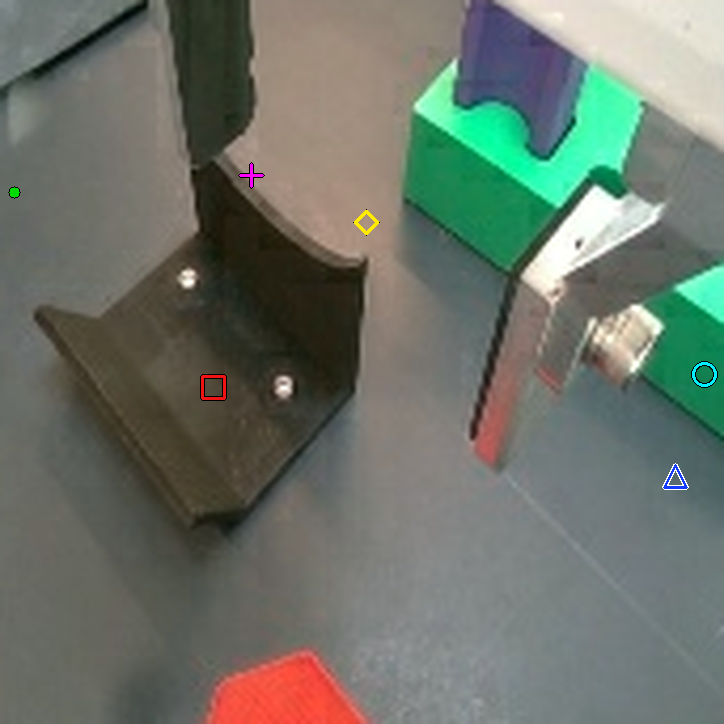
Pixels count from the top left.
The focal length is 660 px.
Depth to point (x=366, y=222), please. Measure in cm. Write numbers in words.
Forty centimetres.
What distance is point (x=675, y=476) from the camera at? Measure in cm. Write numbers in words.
Thirty-four centimetres.
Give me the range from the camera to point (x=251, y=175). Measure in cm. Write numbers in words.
Forty-one centimetres.
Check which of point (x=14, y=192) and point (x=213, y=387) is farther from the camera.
Point (x=14, y=192).
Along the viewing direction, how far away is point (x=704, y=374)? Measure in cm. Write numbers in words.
Thirty-four centimetres.
